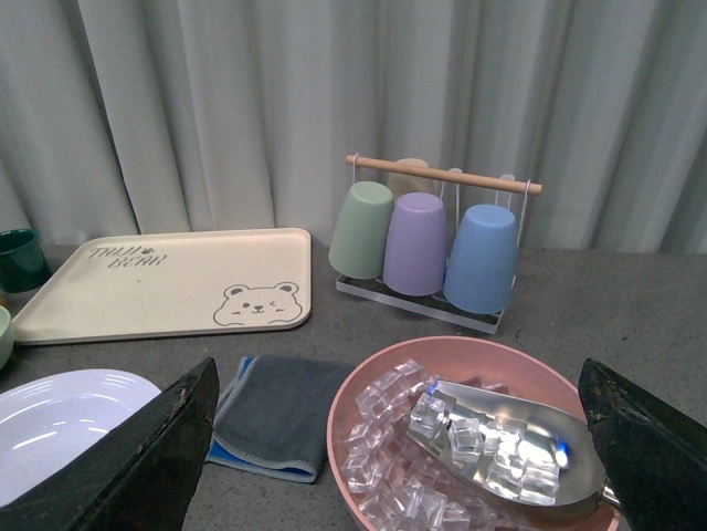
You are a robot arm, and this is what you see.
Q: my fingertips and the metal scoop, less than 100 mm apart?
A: nope
